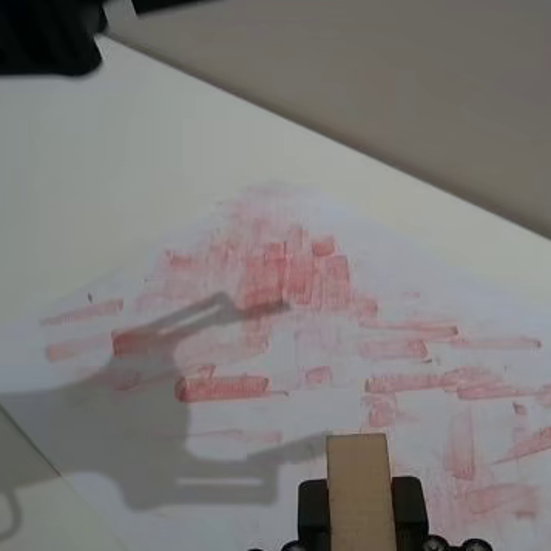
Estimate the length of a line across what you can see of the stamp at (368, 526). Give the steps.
Actual size ≈ 1.6 cm
Edges: (329, 528), (393, 525)
Size in the image = √((393 - 329)² + (528 - 525)²) = 64 px
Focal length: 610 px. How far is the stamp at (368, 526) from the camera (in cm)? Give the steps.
Distance = focal length · actual size / size in the image = 610 · 1.6 / 64 = 15.2 cm
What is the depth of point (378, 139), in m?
0.38
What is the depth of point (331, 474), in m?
0.16
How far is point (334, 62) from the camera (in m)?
0.37
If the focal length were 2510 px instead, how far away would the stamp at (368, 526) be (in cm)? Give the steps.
Distance = focal length · actual size / size in the image = 2510 · 1.6 / 64 = 62.8 cm
